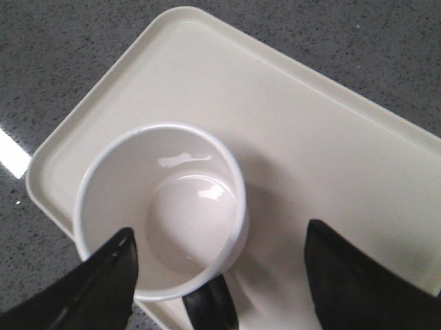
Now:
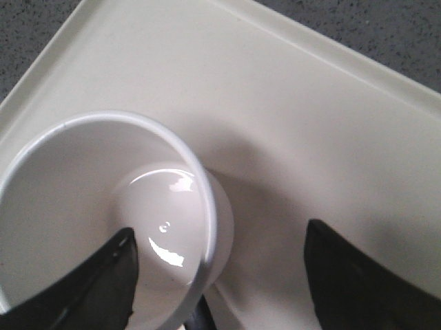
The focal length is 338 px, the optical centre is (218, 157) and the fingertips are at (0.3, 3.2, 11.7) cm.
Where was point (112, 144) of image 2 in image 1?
[166, 148]
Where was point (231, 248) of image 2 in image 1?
[245, 241]
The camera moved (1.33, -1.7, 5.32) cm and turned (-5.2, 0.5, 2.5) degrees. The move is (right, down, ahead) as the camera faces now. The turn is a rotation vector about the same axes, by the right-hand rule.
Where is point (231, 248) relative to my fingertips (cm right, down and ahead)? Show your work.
Match in image 1: (245, 241)
Lens distortion: small
Without the rotation = (245, 241) rotated by (5.2, -0.5, -2.5) degrees = (244, 208)
Shift in y = 208 - 248 = -40 px
Pixels from centre = 208 - 157 = 51 px
Depth = (focal length · move down - pixels from centre · move ahead) / shift = (338 · (-1.7) - 51 · 5.32) / (-40) = (-574.6 - 271.32) / (-40) = -845.92 / (-40) = 21.1 cm
Right of the camera = (x - centre x) · depth / focal length = (231 - 218) · 21.1 / 338 = 0.8 cm
Down from the camera = (y - centre y) · depth / focal length = (248 - 157) · 21.1 / 338 = 5.7 cm
From the fingertips = (right, down, depth) - fingertips = (0.8, 5.7, 21.1) - (0.3, 3.2, 11.7) = (0.5, 2.5, 9.4) cm
Between the fingers? no
